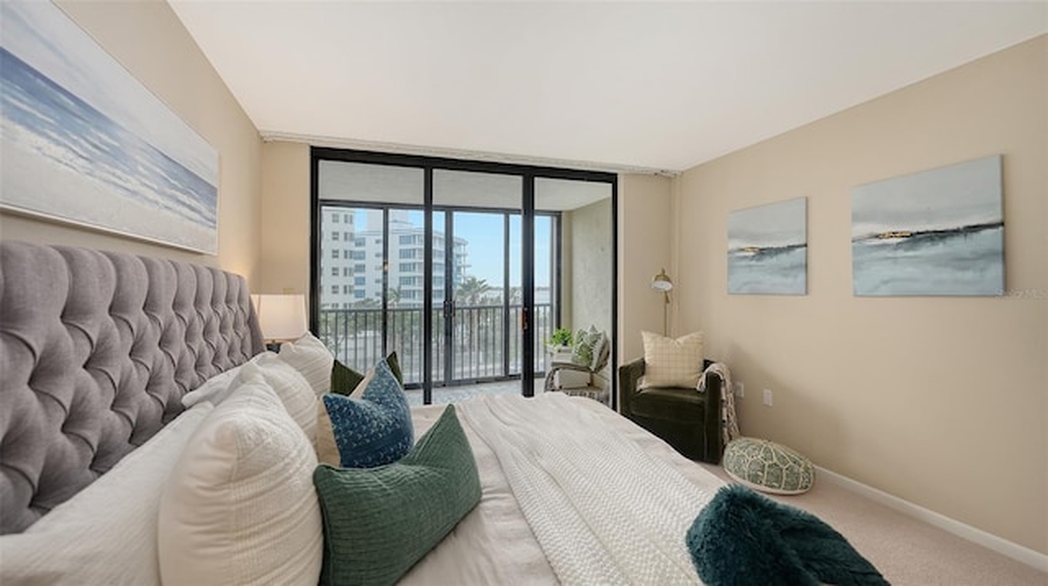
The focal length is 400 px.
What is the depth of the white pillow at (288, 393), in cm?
133.8
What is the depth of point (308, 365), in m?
1.76
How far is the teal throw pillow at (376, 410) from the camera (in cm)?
115.8
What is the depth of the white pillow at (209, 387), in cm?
129.9
